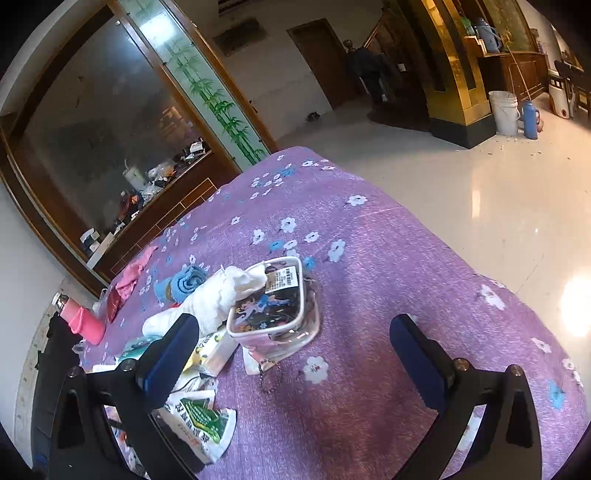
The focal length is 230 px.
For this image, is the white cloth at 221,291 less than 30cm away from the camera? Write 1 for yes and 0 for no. 1
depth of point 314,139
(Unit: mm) 2994mm
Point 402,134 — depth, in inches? 75.7in
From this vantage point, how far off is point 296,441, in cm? 11.7cm
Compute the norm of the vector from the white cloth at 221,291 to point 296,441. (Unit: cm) 13.3cm
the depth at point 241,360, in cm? 19.5cm
